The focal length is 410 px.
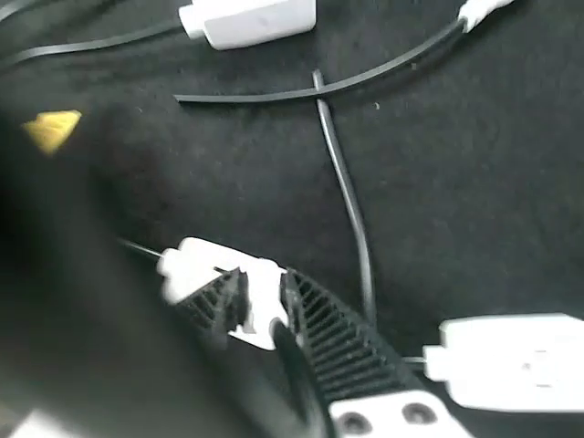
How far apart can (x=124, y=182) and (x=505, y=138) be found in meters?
0.167

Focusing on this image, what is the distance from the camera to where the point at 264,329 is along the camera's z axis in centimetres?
12.0

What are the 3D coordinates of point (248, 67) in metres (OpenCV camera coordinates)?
(-0.017, -0.066, 0.189)

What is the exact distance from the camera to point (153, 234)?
0.609 ft

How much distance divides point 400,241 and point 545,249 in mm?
57

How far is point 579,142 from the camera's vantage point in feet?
0.561

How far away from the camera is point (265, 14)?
174 millimetres

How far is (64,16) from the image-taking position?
0.202 metres

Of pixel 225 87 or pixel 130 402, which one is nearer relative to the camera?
pixel 130 402

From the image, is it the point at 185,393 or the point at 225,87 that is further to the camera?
the point at 225,87

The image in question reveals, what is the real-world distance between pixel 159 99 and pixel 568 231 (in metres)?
0.184

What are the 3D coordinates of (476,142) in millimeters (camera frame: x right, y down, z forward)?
(80, -30, 175)

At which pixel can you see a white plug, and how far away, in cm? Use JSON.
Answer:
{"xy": [196, 260], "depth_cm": 17.0}

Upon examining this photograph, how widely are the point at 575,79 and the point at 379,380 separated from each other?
0.535 feet

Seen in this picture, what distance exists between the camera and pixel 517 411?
0.160 m

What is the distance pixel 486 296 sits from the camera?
0.552 ft

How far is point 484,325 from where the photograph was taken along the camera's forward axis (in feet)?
0.496

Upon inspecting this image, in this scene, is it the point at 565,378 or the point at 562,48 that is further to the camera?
the point at 562,48
